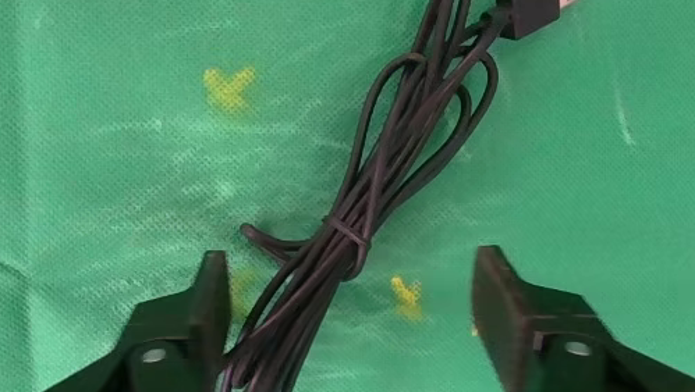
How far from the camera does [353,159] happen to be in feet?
0.596

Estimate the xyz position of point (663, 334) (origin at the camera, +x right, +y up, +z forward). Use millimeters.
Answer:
(111, -49, 214)

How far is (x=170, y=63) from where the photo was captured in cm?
17.2

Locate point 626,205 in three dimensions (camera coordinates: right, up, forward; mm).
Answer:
(92, -3, 205)

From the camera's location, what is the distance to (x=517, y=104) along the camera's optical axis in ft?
0.637

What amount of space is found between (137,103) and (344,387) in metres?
0.107

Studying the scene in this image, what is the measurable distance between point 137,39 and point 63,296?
76 mm

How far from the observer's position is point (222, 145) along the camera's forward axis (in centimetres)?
17.6

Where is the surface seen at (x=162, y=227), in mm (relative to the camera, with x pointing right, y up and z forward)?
(-54, -9, 174)

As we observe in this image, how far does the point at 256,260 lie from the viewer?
18.1cm

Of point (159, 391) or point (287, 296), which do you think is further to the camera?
point (287, 296)

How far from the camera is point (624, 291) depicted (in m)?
0.209

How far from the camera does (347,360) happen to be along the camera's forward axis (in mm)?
190

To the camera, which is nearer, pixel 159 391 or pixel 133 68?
pixel 159 391

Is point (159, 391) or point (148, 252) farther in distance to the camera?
point (148, 252)

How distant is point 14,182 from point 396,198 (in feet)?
0.357

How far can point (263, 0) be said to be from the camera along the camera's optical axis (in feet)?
0.576

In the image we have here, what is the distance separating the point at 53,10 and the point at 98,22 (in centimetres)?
1.2

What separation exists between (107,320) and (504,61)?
14.2 centimetres

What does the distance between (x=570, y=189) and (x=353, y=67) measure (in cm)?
8.1

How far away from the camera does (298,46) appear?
179 millimetres
